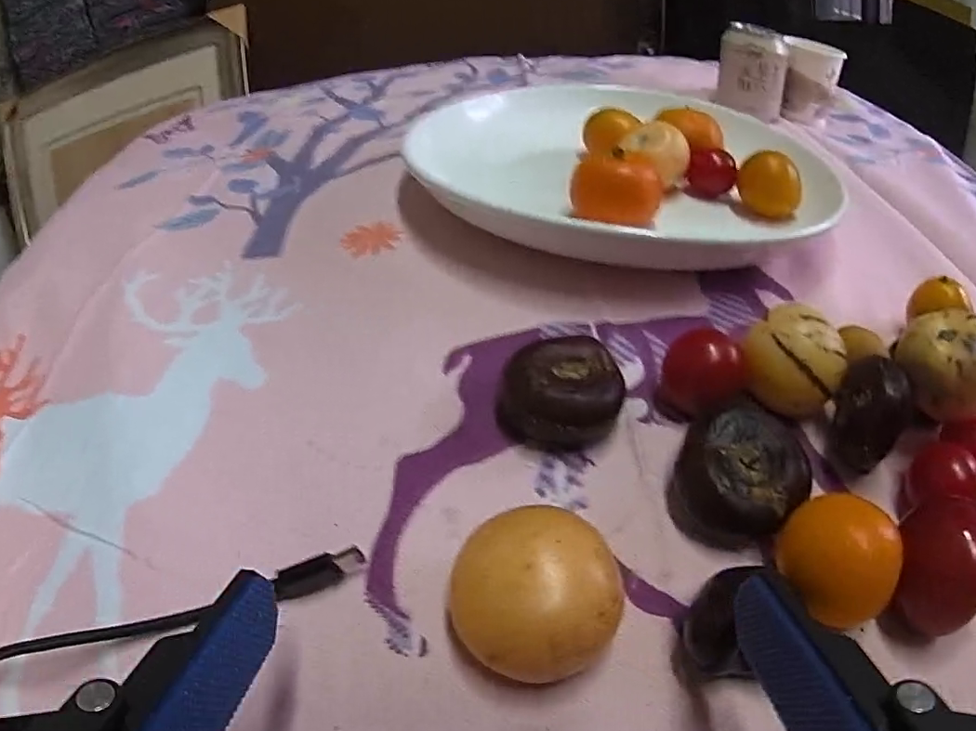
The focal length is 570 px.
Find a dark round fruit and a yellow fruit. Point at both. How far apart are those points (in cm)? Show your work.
Dark round fruit: at (560, 397), depth ~ 17.7 cm
Yellow fruit: at (535, 580), depth ~ 12.2 cm
Difference in the image plane ~ 4.4 cm
Depth difference = 17.7 - 12.2 = 5.5 cm
Distance = sqrt(difference in the image plane**2 + depth difference**2) = sqrt(4.4**2 + 5.5**2) = 7.0 cm
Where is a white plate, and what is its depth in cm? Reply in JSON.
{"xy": [494, 157], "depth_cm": 33.1}
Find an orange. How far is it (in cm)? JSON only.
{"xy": [839, 547], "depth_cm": 12.2}
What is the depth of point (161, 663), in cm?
7.4
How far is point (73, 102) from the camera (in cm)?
83.9
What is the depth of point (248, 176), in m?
0.360
